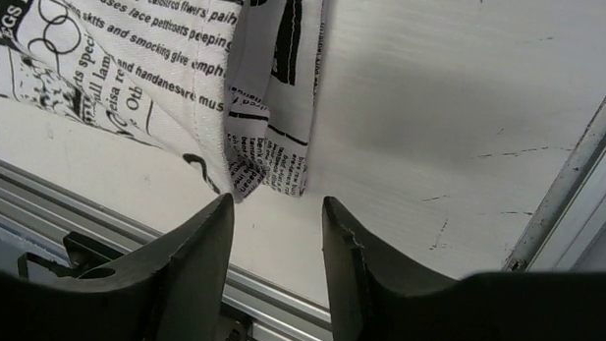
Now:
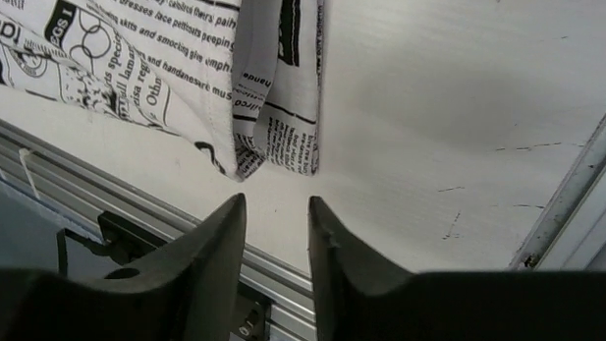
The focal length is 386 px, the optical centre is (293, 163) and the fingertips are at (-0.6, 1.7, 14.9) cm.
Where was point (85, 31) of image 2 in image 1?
[48, 22]
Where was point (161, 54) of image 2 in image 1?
[134, 57]
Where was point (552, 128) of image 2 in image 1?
[539, 132]
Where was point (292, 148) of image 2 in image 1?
[280, 169]
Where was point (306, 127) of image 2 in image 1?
[297, 148]
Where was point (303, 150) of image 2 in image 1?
[293, 172]
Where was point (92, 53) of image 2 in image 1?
[58, 48]
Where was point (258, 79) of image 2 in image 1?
[248, 94]
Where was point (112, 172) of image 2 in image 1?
[77, 190]
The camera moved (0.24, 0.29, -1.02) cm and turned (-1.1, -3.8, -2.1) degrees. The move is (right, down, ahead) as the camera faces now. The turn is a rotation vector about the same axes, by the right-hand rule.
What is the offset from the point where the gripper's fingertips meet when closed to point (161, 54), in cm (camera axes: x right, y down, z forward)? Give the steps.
Same point in image 1: (134, 57)
Lens distortion: small
Without the rotation = (134, 57) rotated by (1.1, 3.8, 2.1) degrees = (166, 46)
Parallax in y = 46 − 54 = -8 px, too small to triangulate
Depth by eye ≈ 17.1 cm
Right of the camera = (x − centre x) × depth / focal length = (161 − 293) × 17.1 / 386 = -5.8 cm
Down from the camera = (y − centre y) × depth / focal length = (54 − 163) × 17.1 / 386 = -4.8 cm
Offset = (right, down, depth) − fingertips = (-5.8, -4.8, 17.1) − (-0.6, 1.7, 14.9) = (-5.2, -6.5, 2.2) cm
Would the fingertips close on that exact spot? no
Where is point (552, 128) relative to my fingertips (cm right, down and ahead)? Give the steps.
Same point in image 1: (539, 132)
Lens distortion: small
Without the rotation = (539, 132) rotated by (1.1, 3.8, 2.1) degrees = (578, 133)
Parallax in x = 578 − 552 = 26 px
Pixels from centre = 578 − 293 = 285 px
Depth = (focal length × move right − pixels from centre × move ahead) / parallax = (386 × 0.24 − 285 × (-1.02)) / 26 = (92.64 − (-290.7)) / 26 = 383.34 / 26 = 14.7 cm
Right of the camera ≈ 10.0 cm
Down from the camera ≈ -1.4 cm
Offset = (right, down, depth) − fingertips = (10.0, -1.4, 14.7) − (-0.6, 1.7, 14.9) = (10.6, -3.1, -0.2) cm
Would the fingertips close on that exact spot? no
